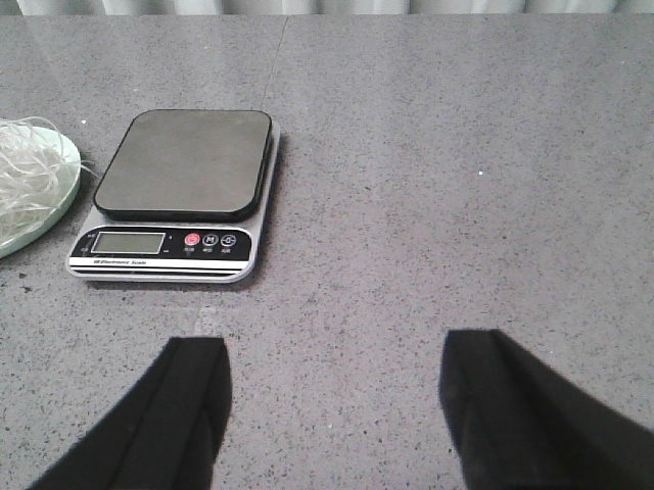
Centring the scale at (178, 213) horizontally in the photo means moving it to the right.
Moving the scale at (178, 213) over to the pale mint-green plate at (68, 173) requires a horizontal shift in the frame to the left.
